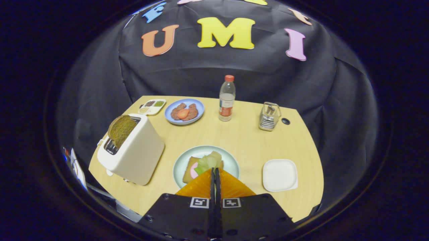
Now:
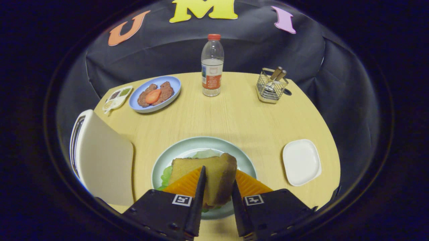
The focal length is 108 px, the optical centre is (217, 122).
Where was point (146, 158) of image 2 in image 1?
[171, 153]
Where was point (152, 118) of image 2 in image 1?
[180, 129]
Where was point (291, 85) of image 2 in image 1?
[293, 115]
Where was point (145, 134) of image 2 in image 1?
[173, 139]
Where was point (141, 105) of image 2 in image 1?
[174, 118]
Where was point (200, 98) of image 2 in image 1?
[216, 121]
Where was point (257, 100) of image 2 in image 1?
[257, 128]
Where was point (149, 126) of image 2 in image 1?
[178, 134]
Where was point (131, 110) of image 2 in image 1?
[165, 120]
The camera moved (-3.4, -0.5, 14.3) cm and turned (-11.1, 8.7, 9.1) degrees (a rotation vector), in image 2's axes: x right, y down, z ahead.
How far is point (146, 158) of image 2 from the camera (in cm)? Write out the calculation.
Match in image 1: (171, 153)
Lens distortion: too large to triangulate
Depth by eye ≈ 19.6 cm
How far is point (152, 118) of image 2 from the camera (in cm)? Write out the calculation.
Match in image 1: (180, 129)
Lens distortion: too large to triangulate
Depth by eye ≈ 27.6 cm
